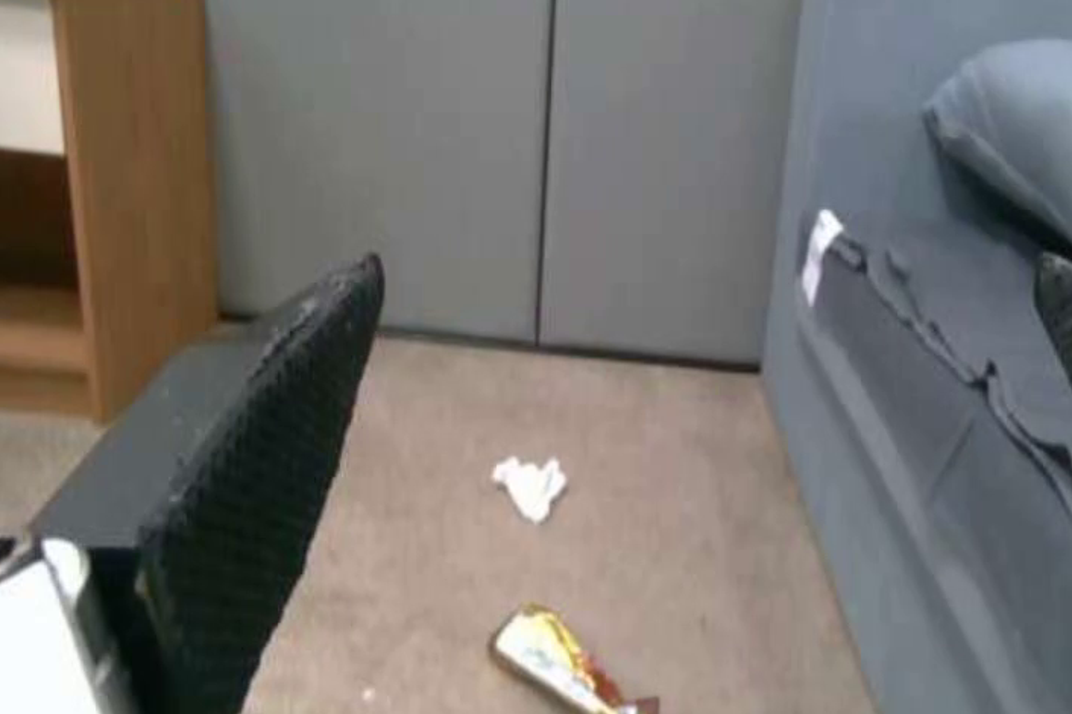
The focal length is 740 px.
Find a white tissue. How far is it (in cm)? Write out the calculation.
Pixel: (532, 483)
Opposite edges: (511, 500), (558, 460)
Span in pixels = sqrt((558 - 511)**2 + (500 - 460)**2) = 62 px
Actual span ~ 8.7 cm
Depth = focal length * actual span / span in pixels = 740 * 8.7 / 62 = 103.8 cm
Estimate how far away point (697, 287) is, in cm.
140.5
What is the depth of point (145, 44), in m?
1.025
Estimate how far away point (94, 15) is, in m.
0.929
